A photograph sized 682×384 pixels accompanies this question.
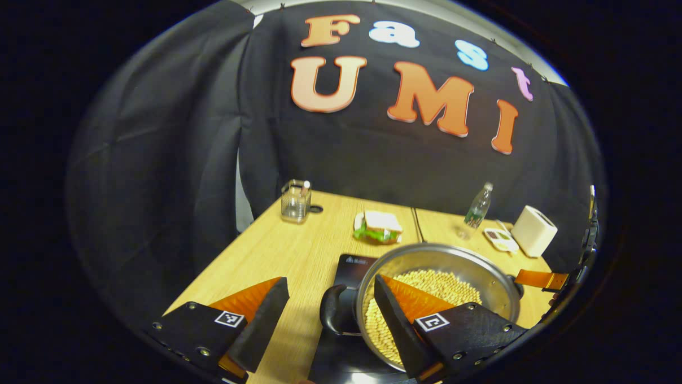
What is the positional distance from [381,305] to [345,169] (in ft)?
2.344

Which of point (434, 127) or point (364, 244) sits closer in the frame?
point (364, 244)

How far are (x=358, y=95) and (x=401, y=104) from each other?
179 millimetres

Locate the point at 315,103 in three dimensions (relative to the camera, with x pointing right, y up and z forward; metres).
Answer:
(-0.101, 0.423, 0.672)

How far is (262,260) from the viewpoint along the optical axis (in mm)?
339

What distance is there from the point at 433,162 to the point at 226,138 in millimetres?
896

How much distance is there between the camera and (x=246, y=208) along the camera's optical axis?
33.88 inches

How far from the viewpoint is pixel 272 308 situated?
0.303ft

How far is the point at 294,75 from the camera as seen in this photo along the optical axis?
24.31 inches

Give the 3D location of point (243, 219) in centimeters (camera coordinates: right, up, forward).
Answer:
(-51.7, -16.4, 85.2)

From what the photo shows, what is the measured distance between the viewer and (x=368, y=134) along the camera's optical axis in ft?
2.321

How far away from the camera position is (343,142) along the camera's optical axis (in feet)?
2.419

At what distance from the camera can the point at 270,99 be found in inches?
27.11

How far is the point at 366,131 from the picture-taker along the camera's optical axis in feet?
2.308

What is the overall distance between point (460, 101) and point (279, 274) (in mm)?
951

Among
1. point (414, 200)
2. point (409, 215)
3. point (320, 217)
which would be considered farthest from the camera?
point (414, 200)

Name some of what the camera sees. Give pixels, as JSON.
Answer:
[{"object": "glossy black cooktop", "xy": [339, 363]}, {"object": "pot", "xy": [480, 272]}]

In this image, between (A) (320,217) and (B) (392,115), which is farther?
(B) (392,115)
